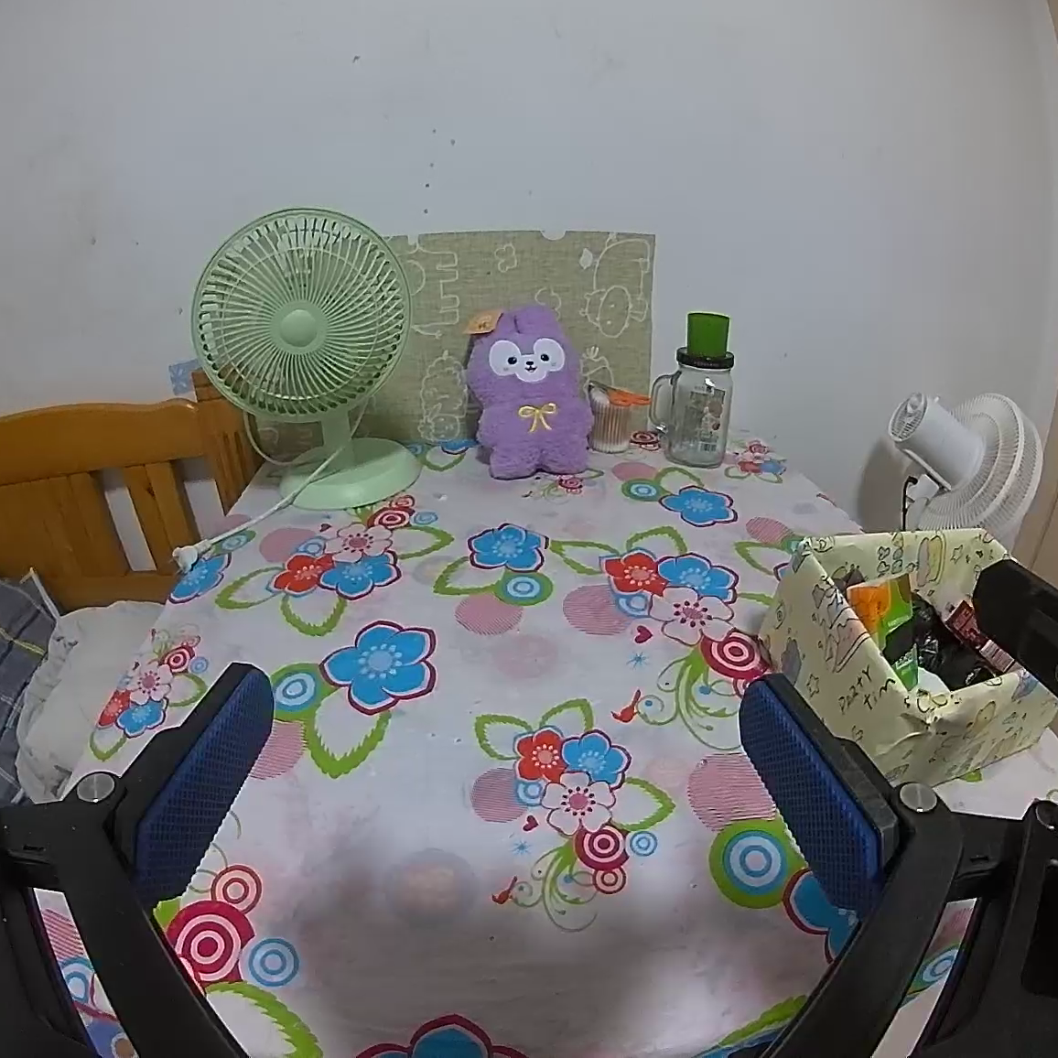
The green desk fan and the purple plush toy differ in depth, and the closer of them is the green desk fan.
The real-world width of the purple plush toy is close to 123 millimetres.
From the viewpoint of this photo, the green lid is 618 millimetres away.
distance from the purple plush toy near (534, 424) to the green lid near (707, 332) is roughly 237 millimetres
